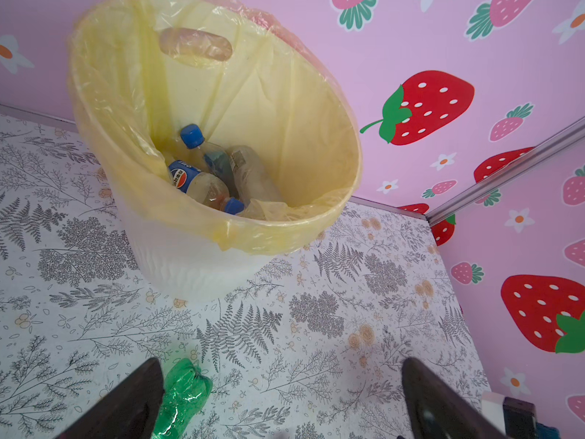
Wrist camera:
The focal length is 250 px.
Q: What is the distance between the camera and point (306, 387) in mm? Roughly is fine.
A: 424 mm
Q: Tell me the distance from the viewpoint to the bin at pixel (191, 266). (Unit: mm) Roughly is fine.
A: 251 mm
Q: Quick check: how far is the green bottle at pixel (180, 402) from the bin at pixel (191, 266) in mm? Roughly is fine.
A: 171 mm
Q: How far does point (170, 243) sit from point (306, 387) in mm? Roughly is fine.
A: 357 mm
